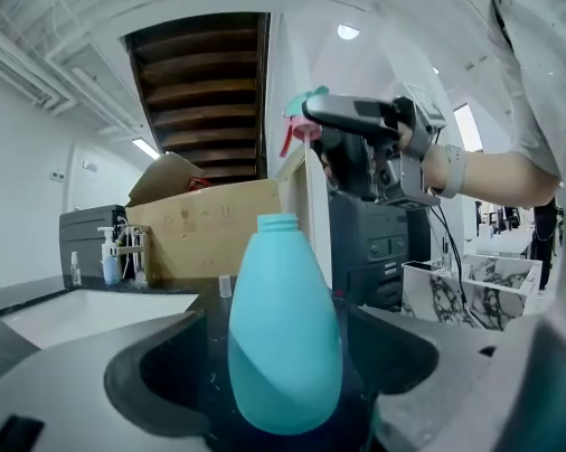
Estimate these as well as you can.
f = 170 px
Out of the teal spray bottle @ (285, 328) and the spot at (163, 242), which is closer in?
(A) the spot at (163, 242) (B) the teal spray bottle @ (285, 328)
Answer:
(B) the teal spray bottle @ (285, 328)
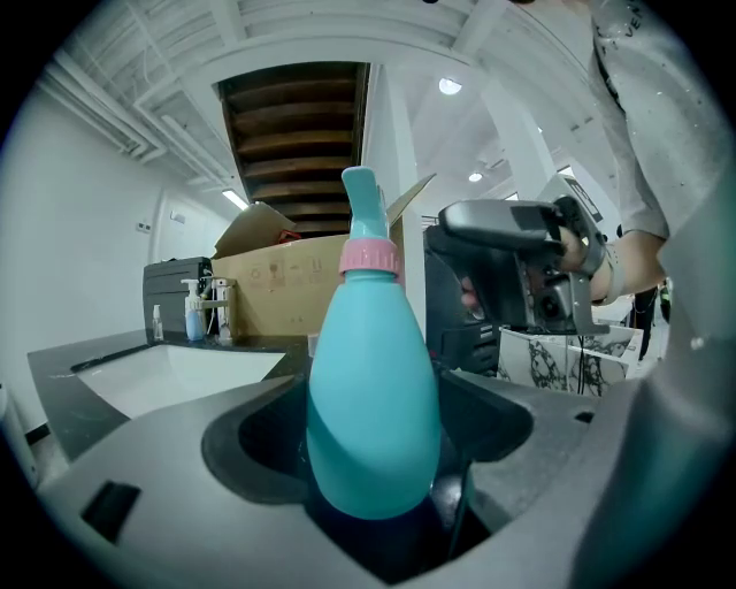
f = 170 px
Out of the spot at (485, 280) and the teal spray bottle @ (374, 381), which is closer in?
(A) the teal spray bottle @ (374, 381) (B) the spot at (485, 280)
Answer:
(A) the teal spray bottle @ (374, 381)
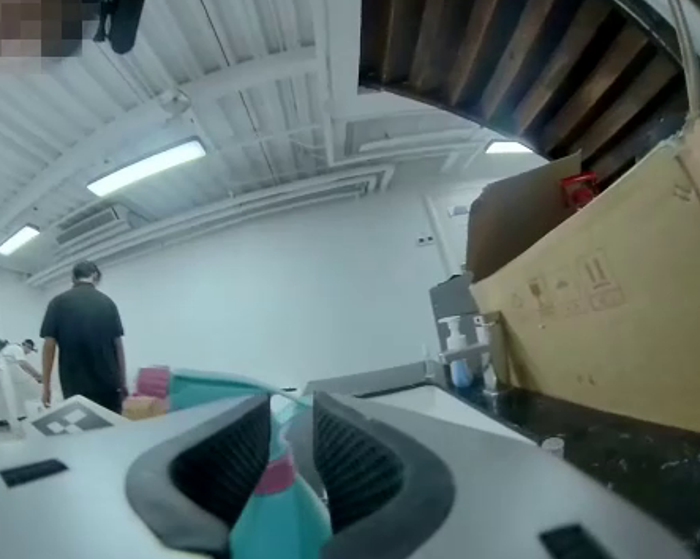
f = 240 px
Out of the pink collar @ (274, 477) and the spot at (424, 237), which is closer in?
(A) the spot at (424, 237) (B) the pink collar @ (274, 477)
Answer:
(B) the pink collar @ (274, 477)
